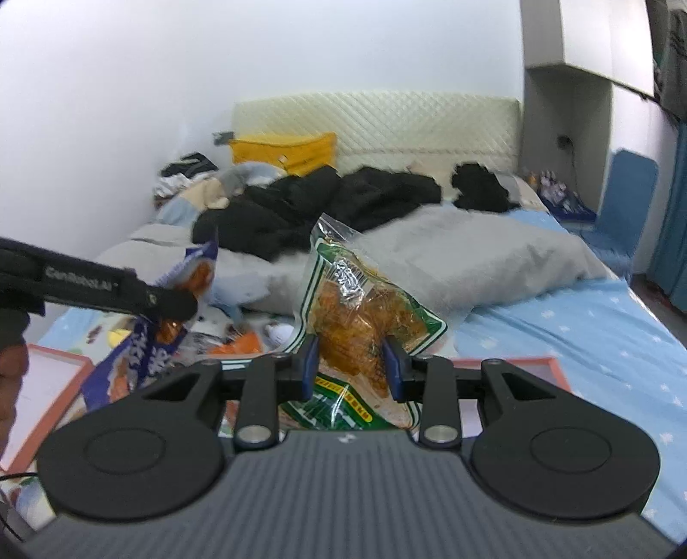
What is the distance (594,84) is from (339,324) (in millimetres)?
2070

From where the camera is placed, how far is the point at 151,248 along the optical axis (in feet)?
2.75

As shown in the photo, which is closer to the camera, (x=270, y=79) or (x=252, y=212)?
(x=252, y=212)

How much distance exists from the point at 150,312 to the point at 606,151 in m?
2.04

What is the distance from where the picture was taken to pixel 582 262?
2.264 ft

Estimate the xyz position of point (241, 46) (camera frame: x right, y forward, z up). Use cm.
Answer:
(-71.1, 164.5, 145.5)

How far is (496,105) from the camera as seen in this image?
162.3cm

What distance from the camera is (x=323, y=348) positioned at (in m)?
0.14

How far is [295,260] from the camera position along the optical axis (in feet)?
2.48

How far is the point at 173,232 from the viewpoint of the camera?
1.03m

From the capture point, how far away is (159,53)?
1.45 m

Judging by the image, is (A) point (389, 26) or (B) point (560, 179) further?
(B) point (560, 179)

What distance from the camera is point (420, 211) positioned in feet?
2.94

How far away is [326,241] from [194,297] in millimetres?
87

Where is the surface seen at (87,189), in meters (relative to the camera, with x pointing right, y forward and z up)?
(-1.301, 1.152, 0.385)

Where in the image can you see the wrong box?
(52, 387)

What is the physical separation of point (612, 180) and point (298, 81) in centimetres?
196.7

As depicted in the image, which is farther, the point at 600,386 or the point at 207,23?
the point at 207,23
